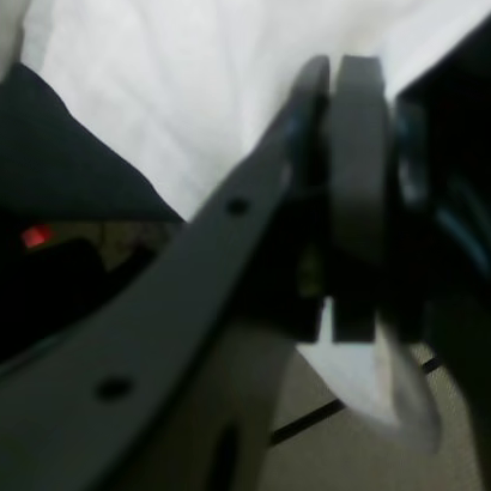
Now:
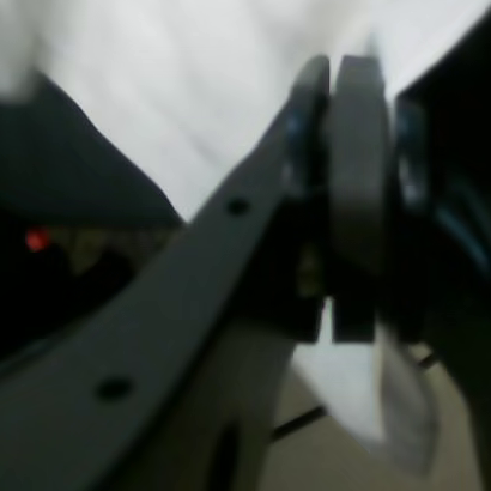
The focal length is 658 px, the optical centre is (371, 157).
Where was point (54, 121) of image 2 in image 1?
[40, 116]
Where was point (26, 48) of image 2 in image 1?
[6, 40]
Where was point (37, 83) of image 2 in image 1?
[21, 76]
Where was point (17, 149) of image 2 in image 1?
[6, 144]
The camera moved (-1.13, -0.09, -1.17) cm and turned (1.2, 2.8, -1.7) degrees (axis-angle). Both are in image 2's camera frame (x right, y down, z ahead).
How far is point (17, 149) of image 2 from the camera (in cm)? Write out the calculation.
In image 1: (6, 144)
Lens distortion: small
Corrected for the turn = (6, 144) rotated by (-1.2, -2.8, 1.7) degrees = (-37, 146)
Disparity in x = -37 - 17 = -54 px
Pixels from centre = -37 - 371 = -408 px
Depth = (focal length * move right - pixels from centre * move ahead) / disparity = (658 * (-1.13) - (-408) * (-1.17)) / (-54) = (-743.54 - 477.36) / (-54) = -1220.9 / (-54) = 22.6 cm
